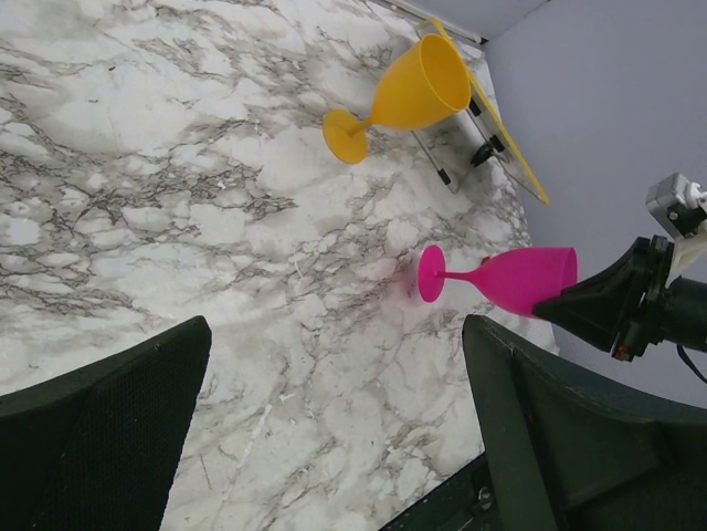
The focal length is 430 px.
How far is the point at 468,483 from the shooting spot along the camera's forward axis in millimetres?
595

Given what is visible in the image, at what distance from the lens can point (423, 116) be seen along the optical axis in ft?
1.50

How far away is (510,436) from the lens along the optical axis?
0.11 meters

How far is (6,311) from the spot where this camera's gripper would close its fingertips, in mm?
288

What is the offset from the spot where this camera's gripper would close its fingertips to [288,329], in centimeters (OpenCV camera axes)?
(-6.5, 4.2, 30.7)

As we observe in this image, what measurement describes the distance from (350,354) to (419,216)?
9.60 inches

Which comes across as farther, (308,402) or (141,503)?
(308,402)

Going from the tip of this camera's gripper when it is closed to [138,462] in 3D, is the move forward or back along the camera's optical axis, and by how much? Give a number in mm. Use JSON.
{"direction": "back", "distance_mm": 50}

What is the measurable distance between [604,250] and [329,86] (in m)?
0.59

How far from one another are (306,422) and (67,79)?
0.38 meters

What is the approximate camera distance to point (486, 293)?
0.50 metres

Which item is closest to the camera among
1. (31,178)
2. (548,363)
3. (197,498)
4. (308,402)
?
(548,363)

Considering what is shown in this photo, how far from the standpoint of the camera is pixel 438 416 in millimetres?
584

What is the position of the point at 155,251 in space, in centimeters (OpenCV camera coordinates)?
(-17.9, -1.7, 38.1)

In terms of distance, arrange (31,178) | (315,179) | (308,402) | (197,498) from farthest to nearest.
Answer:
(315,179)
(308,402)
(197,498)
(31,178)

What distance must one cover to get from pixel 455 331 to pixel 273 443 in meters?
0.33

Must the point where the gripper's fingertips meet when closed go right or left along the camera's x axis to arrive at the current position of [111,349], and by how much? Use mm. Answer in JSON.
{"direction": "left", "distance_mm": 190}

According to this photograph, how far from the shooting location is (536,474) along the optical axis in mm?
92

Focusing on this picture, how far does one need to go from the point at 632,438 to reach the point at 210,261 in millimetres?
396

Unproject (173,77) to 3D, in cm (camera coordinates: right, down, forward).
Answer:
(-18.1, -19.0, 42.3)

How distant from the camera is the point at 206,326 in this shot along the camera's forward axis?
144mm

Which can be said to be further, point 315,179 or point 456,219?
point 456,219

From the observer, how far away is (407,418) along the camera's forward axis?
545mm

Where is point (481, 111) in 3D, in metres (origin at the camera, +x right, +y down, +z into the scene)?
(0.172, -0.223, 0.600)

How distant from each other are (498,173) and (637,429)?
831 mm

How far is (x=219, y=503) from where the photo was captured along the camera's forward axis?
0.38 metres

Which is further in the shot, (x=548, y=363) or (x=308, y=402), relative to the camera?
(x=308, y=402)
